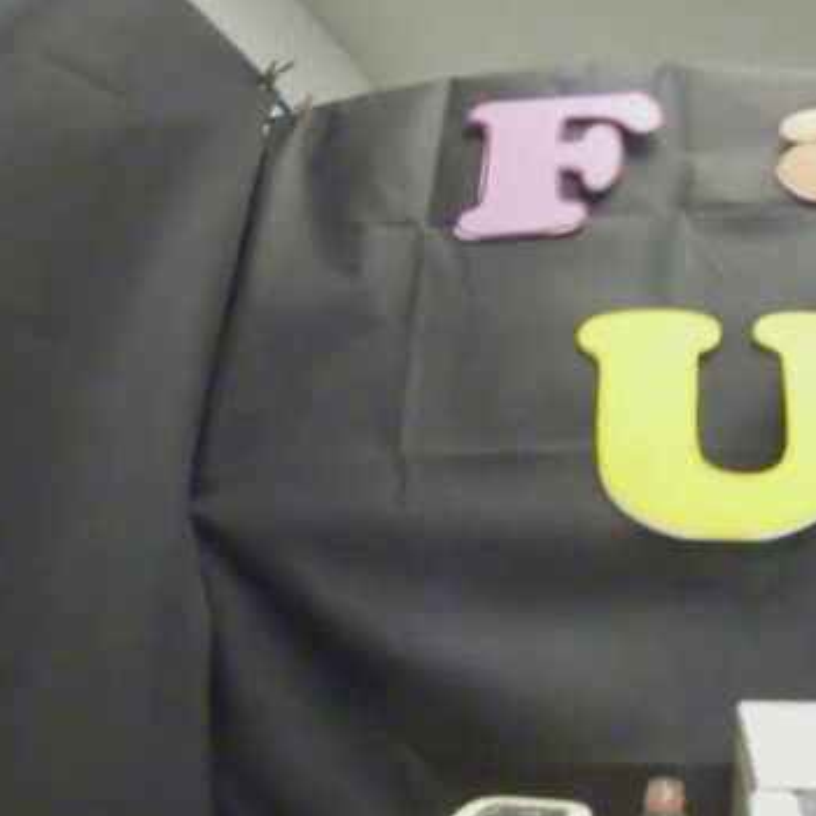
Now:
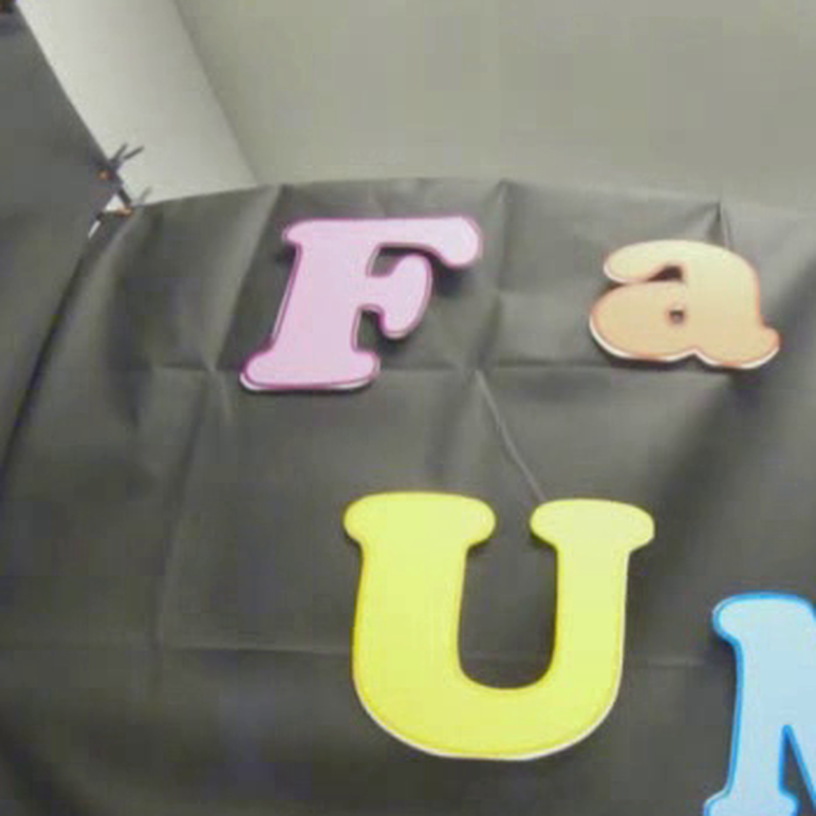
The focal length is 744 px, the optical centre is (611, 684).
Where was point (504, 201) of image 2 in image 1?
[671, 81]
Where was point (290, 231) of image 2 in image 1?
[474, 112]
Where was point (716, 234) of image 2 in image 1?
out of view
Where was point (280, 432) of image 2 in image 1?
[502, 271]
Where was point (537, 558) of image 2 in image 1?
[762, 362]
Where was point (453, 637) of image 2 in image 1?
[692, 430]
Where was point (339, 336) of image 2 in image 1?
[543, 192]
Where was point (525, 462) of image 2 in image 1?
[739, 285]
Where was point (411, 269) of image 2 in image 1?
[600, 135]
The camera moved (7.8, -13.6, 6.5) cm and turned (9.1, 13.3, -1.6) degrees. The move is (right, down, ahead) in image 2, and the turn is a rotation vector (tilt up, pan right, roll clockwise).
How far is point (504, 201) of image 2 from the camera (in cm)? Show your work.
In image 1: (671, 81)
Lens distortion: too large to triangulate
Depth by eye ≈ 85.8 cm
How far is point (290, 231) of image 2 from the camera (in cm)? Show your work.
In image 1: (474, 112)
Lens distortion: too large to triangulate
Depth by eye ≈ 79.5 cm
